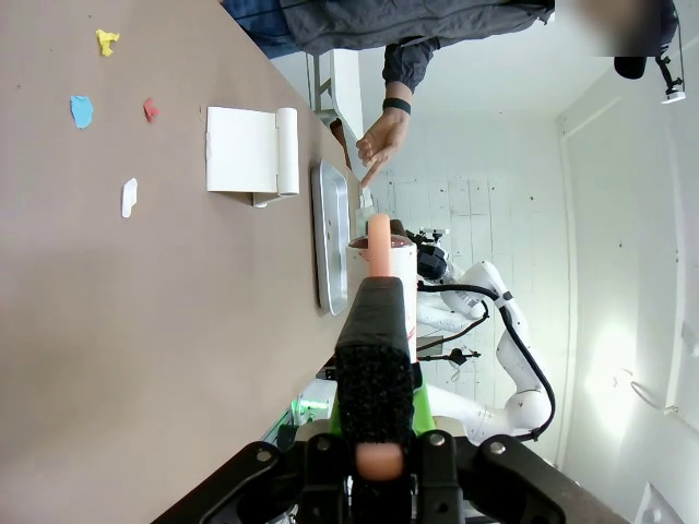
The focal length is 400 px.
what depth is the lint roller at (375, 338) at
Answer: About 9.7 centimeters.
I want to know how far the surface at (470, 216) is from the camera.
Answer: About 406.8 centimeters.
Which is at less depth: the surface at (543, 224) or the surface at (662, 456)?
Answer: The surface at (662, 456).
